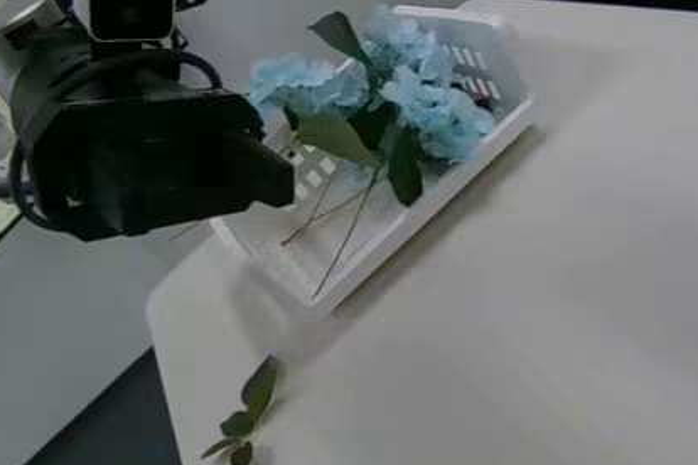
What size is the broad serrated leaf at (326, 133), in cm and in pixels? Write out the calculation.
Actual span ~ 7.8 cm
Edges: (301, 125), (367, 147)
Span in pixels = sqrt((367 - 301)**2 + (147 - 125)**2) = 70 px
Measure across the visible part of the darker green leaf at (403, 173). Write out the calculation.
Actual span ~ 7.5 cm
Edges: (400, 134), (407, 205)
Span in pixels = sqrt((407 - 400)**2 + (205 - 134)**2) = 71 px
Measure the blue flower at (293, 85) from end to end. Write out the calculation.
Actual span ~ 13.8 cm
Edges: (250, 82), (368, 92)
Span in pixels = sqrt((368 - 250)**2 + (92 - 82)**2) = 118 px
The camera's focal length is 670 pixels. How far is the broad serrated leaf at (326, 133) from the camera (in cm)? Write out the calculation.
Distance from the camera = focal length * actual span / span in pixels = 670 * 7.8 / 70 = 74.7 cm
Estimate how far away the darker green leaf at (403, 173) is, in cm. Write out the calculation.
Distance from the camera = focal length * actual span / span in pixels = 670 * 7.5 / 71 = 70.8 cm
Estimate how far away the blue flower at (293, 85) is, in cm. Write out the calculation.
Distance from the camera = focal length * actual span / span in pixels = 670 * 13.8 / 118 = 78.4 cm
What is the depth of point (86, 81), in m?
0.329
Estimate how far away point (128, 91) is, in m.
0.335
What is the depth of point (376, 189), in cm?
82.6
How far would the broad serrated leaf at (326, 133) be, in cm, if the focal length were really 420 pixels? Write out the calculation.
Distance from the camera = focal length * actual span / span in pixels = 420 * 7.8 / 70 = 46.8 cm
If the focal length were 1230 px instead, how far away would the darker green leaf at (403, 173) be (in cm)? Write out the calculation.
Distance from the camera = focal length * actual span / span in pixels = 1230 * 7.5 / 71 = 129.9 cm
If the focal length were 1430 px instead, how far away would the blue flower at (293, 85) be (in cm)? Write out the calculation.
Distance from the camera = focal length * actual span / span in pixels = 1430 * 13.8 / 118 = 167.2 cm
